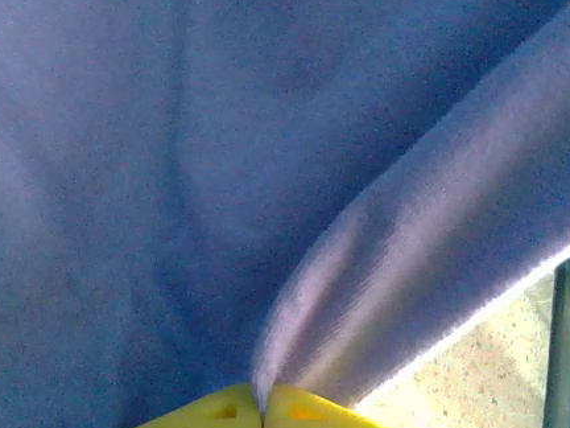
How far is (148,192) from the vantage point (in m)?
0.15

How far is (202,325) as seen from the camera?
135mm

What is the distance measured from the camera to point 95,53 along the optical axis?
150 millimetres

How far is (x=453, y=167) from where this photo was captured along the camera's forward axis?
9.8cm

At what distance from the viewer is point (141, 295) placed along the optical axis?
0.13 meters

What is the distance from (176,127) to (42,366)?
3.21 inches

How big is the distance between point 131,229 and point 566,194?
102mm

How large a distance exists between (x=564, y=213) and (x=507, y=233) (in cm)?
1.0

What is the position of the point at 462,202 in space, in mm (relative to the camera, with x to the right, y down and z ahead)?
(34, -2, 100)

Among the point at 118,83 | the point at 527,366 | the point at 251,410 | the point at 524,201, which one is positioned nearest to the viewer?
the point at 251,410

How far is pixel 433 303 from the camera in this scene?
0.11m

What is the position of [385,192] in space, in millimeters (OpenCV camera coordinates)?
(20, -4, 103)

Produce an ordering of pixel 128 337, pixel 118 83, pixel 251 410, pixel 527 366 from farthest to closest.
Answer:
pixel 527 366 > pixel 118 83 > pixel 128 337 > pixel 251 410

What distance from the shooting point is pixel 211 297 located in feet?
0.45

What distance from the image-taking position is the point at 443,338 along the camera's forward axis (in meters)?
0.11

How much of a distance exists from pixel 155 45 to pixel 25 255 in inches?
3.41

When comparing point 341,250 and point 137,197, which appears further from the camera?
point 137,197

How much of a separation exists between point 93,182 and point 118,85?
35 millimetres

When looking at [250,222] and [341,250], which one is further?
[250,222]

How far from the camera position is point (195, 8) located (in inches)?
7.22

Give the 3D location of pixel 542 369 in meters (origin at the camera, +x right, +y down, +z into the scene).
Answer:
(0.177, 0.107, 0.359)

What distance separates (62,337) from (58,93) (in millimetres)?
65

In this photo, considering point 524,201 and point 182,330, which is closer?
point 524,201
